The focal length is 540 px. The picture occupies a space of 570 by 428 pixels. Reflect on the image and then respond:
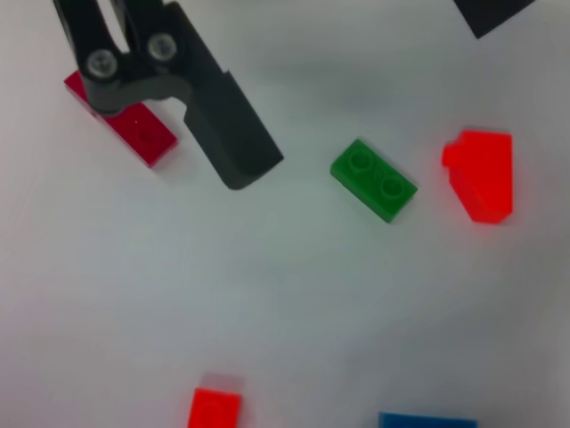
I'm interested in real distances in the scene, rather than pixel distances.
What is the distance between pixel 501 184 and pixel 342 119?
0.068 meters

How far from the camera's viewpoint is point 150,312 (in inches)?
7.78

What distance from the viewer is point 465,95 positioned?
0.754 ft

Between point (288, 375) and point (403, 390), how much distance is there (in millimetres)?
41

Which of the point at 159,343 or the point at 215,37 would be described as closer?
the point at 159,343

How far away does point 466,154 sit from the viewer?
20.5 cm

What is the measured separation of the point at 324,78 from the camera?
230 millimetres

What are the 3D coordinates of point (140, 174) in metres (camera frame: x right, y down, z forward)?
(-0.059, -0.017, 0.214)

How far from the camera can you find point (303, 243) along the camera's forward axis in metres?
0.207

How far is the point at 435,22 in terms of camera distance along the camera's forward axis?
24.1cm

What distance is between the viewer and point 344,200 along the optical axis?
0.213m

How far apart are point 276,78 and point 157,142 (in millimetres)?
58

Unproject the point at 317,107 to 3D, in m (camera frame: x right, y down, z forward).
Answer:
(0.011, -0.046, 0.226)

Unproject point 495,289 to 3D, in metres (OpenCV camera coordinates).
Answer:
(0.077, 0.027, 0.204)

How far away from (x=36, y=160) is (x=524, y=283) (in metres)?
0.194

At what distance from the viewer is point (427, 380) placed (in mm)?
193

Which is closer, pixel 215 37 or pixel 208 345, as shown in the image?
pixel 208 345

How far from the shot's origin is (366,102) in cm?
22.7

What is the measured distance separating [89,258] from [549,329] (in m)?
0.172

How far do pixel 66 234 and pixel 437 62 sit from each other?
16.8cm
